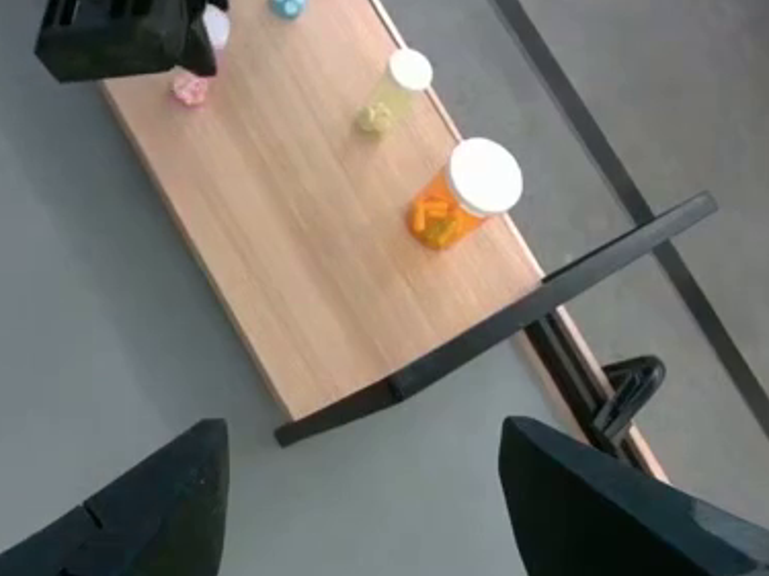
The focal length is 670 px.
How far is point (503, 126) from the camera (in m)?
1.550
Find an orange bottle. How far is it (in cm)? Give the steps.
Position in the image: (470, 193)
Endpoints: (429, 245), (505, 151)
Span in pixels = √((505 - 429)² + (245 - 151)²) = 121 px
Actual span ≈ 7.0 cm
Depth = focal length · actual span / span in pixels = 670 · 7.0 / 121 = 38.8 cm
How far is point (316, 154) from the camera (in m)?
0.415
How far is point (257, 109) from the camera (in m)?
0.411
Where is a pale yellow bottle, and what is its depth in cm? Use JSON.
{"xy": [407, 78], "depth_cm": 37.5}
